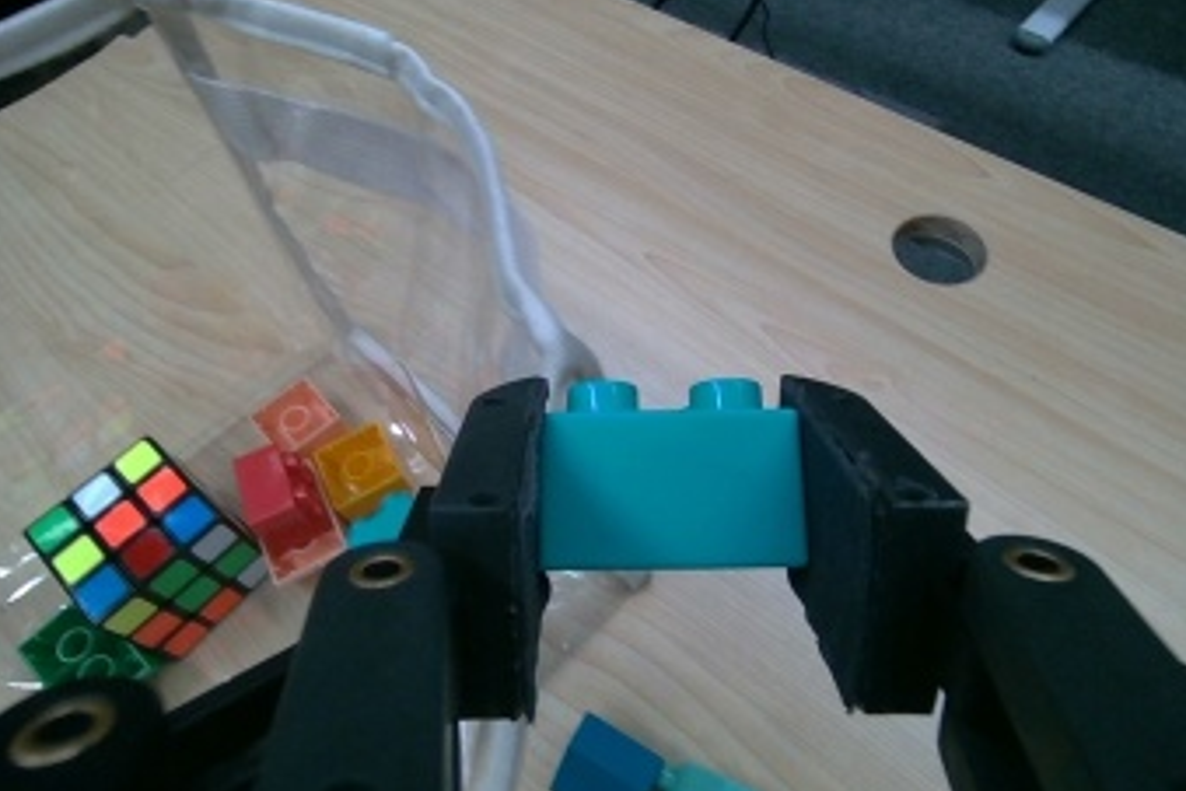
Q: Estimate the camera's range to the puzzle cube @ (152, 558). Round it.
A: About 0.28m from the camera.
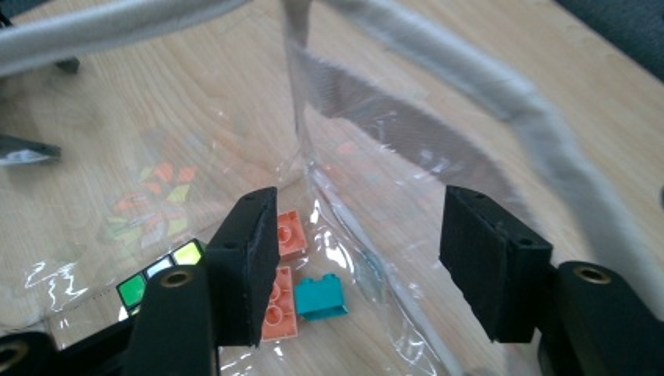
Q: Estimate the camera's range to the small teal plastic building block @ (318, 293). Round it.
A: About 0.23m from the camera.
